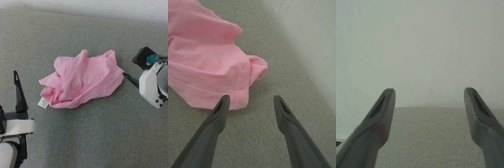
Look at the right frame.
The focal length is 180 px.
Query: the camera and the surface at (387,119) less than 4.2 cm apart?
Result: No.
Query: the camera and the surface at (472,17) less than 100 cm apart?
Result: Yes.
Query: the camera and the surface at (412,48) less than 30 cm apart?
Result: No.
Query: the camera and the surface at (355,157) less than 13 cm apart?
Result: Yes.
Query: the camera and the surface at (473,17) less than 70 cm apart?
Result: Yes.
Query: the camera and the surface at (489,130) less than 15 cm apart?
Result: Yes.
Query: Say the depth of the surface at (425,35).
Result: 51.5 cm.
